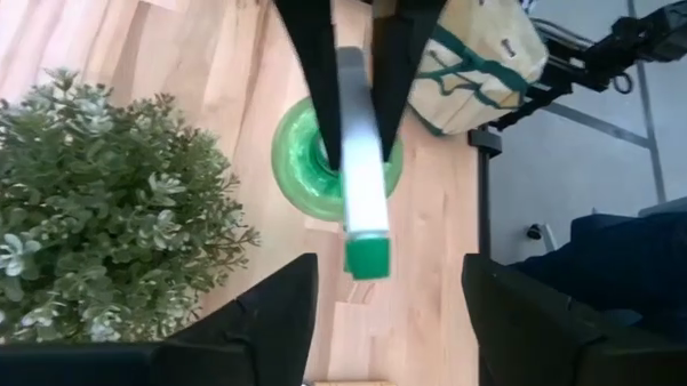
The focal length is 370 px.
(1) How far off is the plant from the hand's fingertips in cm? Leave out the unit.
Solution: 16.1
